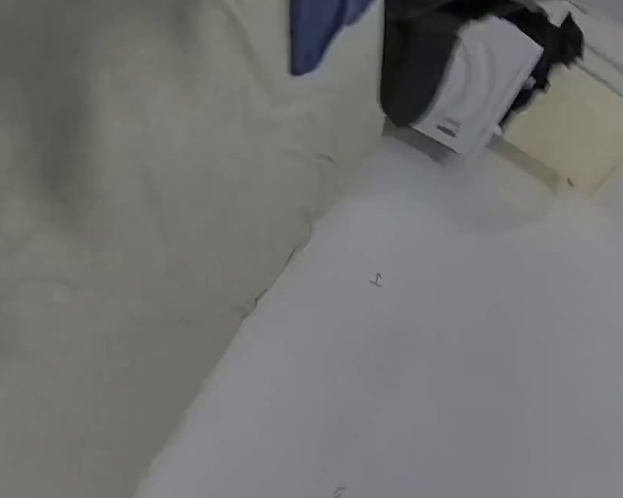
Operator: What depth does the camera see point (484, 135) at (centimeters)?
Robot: Approximately 138.6 cm.
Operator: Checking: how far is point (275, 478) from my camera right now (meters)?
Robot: Approximately 1.033 m.
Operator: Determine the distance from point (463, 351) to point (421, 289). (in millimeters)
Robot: Approximately 248 mm.
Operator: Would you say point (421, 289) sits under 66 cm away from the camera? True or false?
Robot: False.
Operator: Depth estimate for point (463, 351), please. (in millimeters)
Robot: Approximately 1326 mm.
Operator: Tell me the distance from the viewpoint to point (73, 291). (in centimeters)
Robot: Approximately 40.2 cm.
